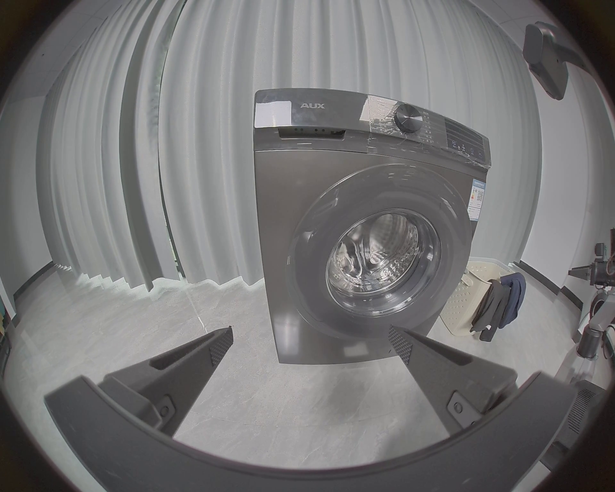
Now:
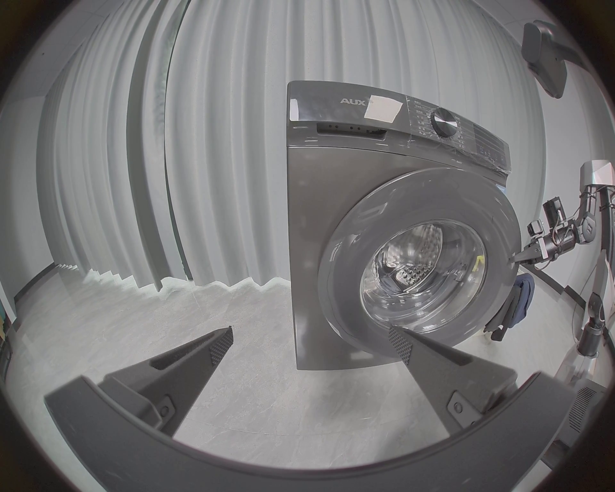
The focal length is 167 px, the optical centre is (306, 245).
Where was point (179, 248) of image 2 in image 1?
[172, 246]
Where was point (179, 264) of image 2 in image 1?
[172, 262]
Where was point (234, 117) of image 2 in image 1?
[223, 121]
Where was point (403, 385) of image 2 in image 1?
[384, 382]
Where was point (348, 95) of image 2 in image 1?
[309, 100]
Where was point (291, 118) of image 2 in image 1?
[256, 125]
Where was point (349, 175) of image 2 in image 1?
[310, 174]
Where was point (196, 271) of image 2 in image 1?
[188, 268]
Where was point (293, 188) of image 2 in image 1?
[260, 188]
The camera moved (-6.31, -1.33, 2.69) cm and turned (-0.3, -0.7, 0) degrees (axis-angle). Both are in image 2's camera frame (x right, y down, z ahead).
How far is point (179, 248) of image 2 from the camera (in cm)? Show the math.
Same point in image 1: (172, 246)
Lens distortion: too large to triangulate
Depth ≈ 86.3 cm
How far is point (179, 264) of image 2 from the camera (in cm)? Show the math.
Same point in image 1: (172, 262)
Lens distortion: too large to triangulate
Depth ≈ 89.9 cm
